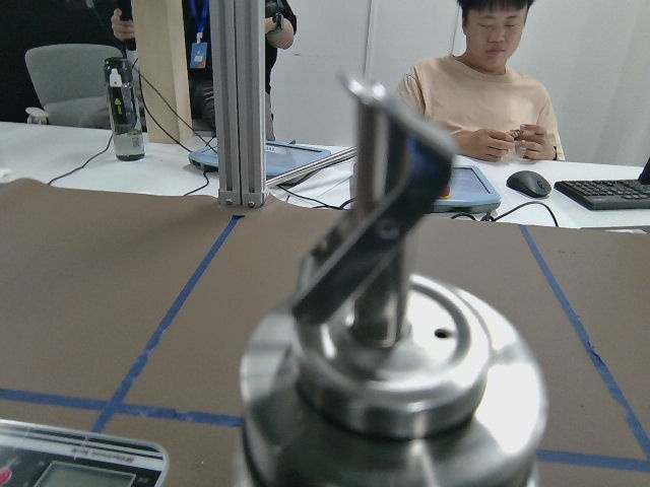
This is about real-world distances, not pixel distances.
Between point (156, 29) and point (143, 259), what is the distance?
2.839 feet

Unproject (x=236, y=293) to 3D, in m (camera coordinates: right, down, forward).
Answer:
(-0.094, 0.054, 0.489)

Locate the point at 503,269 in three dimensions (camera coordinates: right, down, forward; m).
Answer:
(0.210, 0.033, 0.558)

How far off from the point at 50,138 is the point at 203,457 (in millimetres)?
1275

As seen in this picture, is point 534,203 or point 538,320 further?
point 534,203

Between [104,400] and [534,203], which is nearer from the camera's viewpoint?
[104,400]

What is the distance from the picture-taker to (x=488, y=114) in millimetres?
1445

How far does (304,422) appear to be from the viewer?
0.137m

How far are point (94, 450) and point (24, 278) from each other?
28.1 centimetres

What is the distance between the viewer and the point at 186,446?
1.053 feet

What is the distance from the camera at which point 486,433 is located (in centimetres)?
13.3

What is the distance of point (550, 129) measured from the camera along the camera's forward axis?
1.511 m

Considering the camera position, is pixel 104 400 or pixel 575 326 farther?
pixel 575 326

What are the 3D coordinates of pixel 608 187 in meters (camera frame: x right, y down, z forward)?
(0.652, -0.127, 1.082)

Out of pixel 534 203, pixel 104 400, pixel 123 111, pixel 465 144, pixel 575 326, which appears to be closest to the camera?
pixel 104 400

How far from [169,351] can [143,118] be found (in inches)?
41.33

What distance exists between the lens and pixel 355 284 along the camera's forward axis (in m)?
0.130

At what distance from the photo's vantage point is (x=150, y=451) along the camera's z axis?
11.62 inches

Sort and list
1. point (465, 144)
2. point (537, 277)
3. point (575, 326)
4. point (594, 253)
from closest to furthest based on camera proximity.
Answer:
point (575, 326) → point (537, 277) → point (594, 253) → point (465, 144)

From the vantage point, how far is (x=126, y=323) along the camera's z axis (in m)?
0.438

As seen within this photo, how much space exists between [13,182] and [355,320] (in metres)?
0.786

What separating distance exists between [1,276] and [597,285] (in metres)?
0.654

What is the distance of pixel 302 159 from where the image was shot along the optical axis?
1129 millimetres
